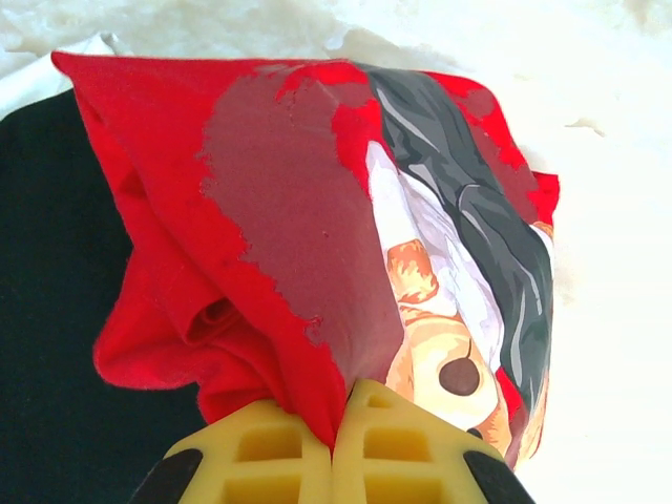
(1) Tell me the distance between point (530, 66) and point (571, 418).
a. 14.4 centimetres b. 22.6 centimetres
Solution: b. 22.6 centimetres
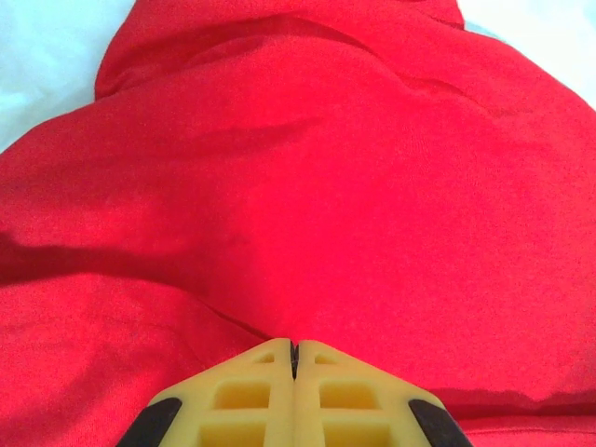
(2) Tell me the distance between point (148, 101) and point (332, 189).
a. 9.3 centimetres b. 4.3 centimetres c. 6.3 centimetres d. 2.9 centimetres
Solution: a. 9.3 centimetres
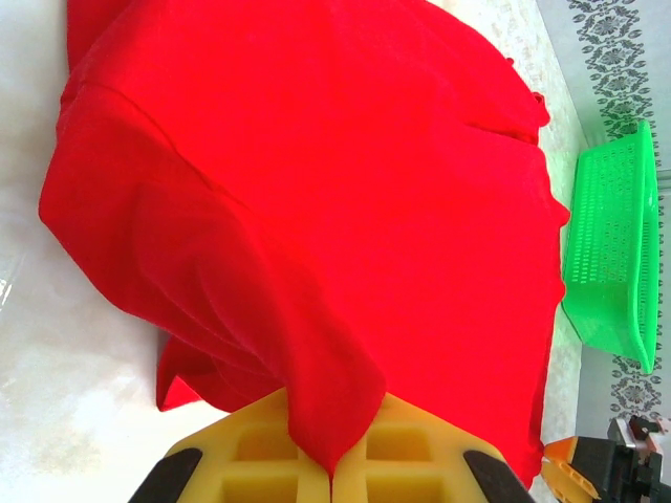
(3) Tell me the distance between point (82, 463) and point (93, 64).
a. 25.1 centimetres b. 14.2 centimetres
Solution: b. 14.2 centimetres
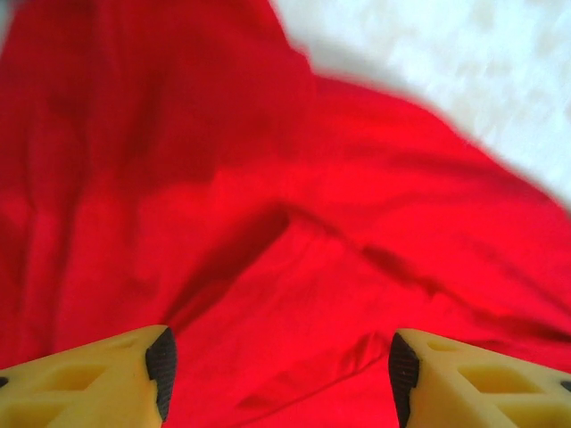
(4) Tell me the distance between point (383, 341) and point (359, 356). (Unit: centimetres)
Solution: 1.7 centimetres
